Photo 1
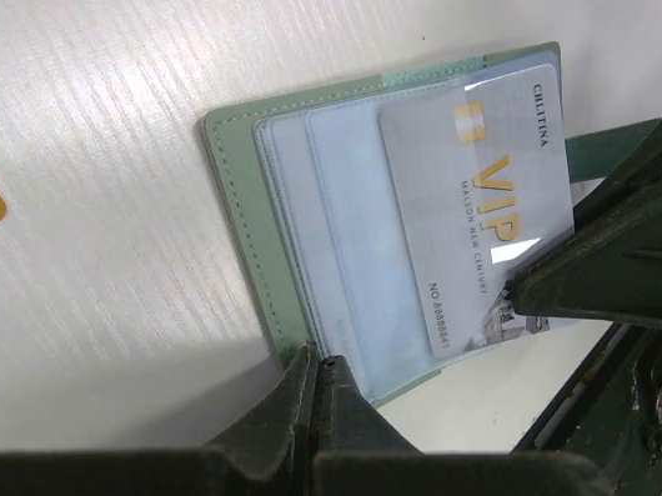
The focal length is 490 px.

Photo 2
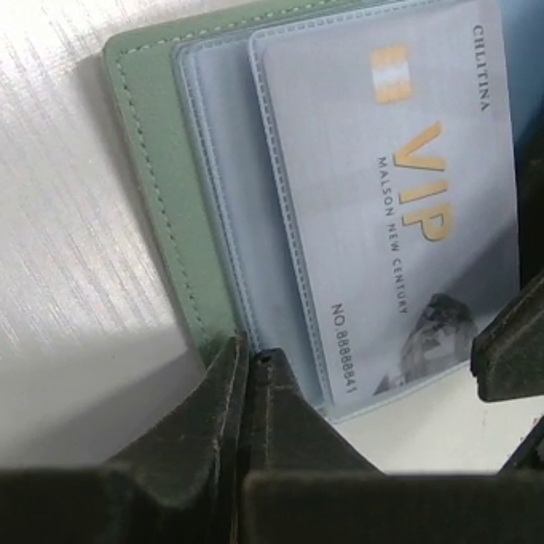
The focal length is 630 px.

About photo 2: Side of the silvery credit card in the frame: right.
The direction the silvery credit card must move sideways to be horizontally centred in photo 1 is left.
